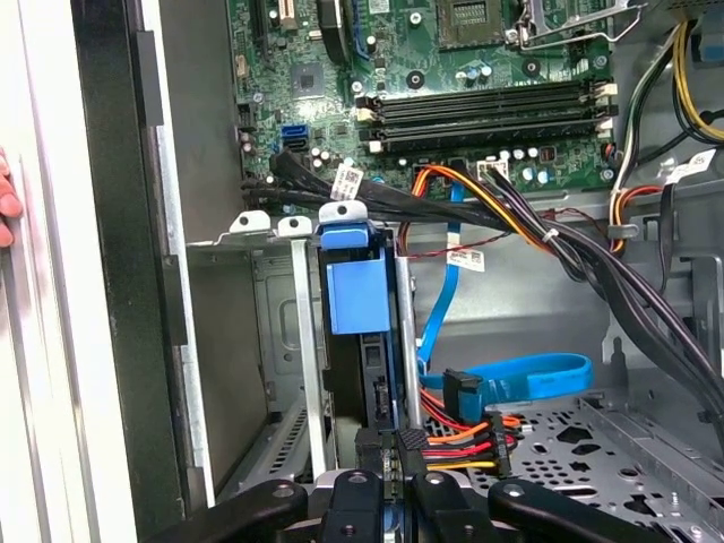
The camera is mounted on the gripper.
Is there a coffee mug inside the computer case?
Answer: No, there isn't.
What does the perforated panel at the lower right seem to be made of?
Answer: It seems to be made of metal.
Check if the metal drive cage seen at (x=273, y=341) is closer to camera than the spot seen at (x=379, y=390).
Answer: no
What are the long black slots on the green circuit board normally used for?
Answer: Holding memory modules
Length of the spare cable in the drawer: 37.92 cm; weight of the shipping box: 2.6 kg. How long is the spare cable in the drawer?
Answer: The spare cable in the drawer is 37.92 cm long.
